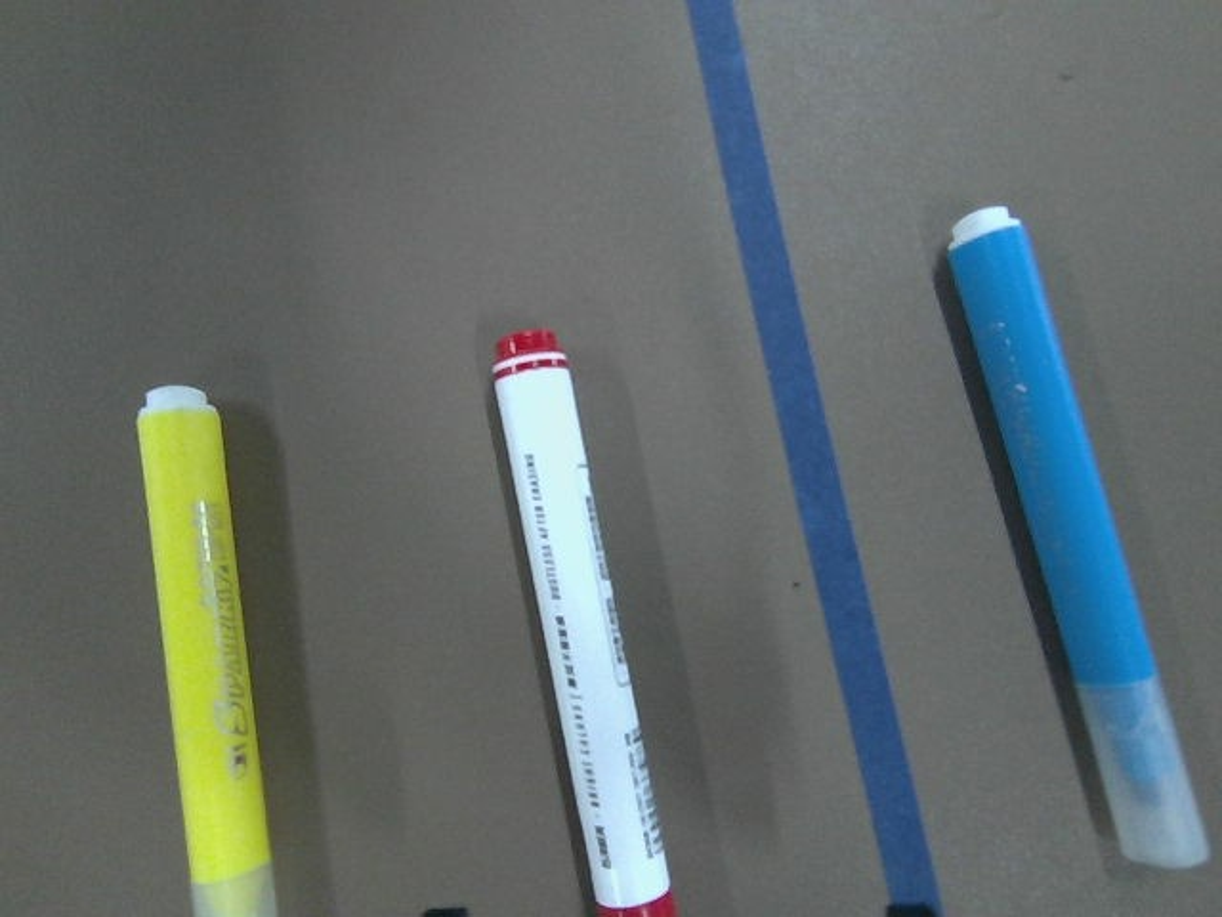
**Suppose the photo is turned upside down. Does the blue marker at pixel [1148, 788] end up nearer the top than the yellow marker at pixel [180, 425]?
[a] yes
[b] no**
a

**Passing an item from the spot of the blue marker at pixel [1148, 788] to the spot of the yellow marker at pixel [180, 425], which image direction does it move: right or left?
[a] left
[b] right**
a

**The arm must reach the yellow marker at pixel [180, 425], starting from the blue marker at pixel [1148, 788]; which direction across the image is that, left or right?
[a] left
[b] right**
a

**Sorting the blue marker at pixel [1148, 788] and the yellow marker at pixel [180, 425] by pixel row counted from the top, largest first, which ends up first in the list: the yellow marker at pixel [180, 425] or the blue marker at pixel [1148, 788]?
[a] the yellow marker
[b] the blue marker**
b

